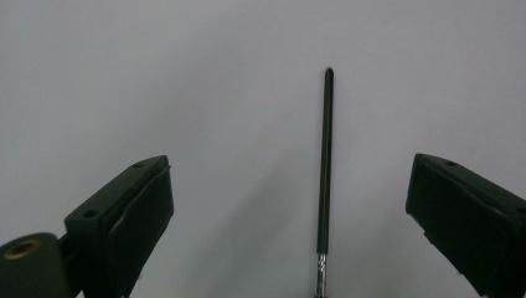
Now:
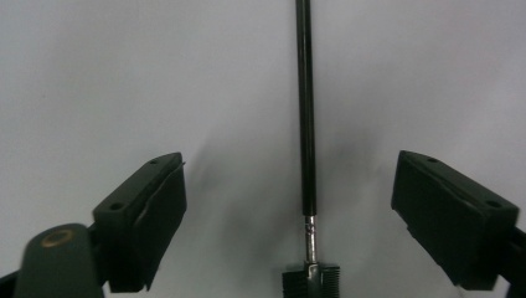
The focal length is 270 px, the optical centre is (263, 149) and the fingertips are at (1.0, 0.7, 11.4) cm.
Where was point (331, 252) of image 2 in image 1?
[339, 292]
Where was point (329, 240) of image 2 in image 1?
[338, 279]
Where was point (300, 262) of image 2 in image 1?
[310, 295]
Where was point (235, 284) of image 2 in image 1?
out of view
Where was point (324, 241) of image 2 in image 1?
[333, 281]
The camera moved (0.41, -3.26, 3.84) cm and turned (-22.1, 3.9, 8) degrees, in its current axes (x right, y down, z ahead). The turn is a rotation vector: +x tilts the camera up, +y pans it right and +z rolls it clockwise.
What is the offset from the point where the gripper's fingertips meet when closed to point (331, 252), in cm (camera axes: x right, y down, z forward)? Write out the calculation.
In image 1: (339, 292)
Lens distortion: small
Corrected for the turn = (339, 292) rotated by (22.1, -3.9, -8) degrees = (323, 167)
Parallax in y = 167 - 252 = -85 px
Pixels from centre = 167 - 149 = 18 px
Depth = (focal length · move down - pixels from centre · move ahead) / parallax = (270 · (-3.26) - 18 · 3.84) / (-85) = (-880.2 - 69.12) / (-85) = -949.32 / (-85) = 11.2 cm
Right of the camera = (x - centre x) · depth / focal length = (331 - 263) · 11.2 / 270 = 2.8 cm
Down from the camera = (y - centre y) · depth / focal length = (252 - 149) · 11.2 / 270 = 4.3 cm
From the fingertips = (right, down, depth) - fingertips = (2.8, 4.3, 11.2) - (1.0, 0.7, 11.4) = (1.8, 3.6, -0.2) cm
Would closing now pinch that exact spot? no
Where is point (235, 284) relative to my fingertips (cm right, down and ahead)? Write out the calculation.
In image 1: out of view, so can't triangulate
Depth ≈ 12.3 cm
Right of the camera = (x - centre x) · depth / focal length = (235 - 263) · 12.3 / 270 = -1.3 cm
Down from the camera = (y - centre y) · depth / focal length = (284 - 149) · 12.3 / 270 = 6.2 cm
From the fingertips = (right, down, depth) - fingertips = (-1.3, 6.2, 12.3) - (1.0, 0.7, 11.4) = (-2.3, 5.5, 0.9) cm
Would closing now pinch that exact spot? no
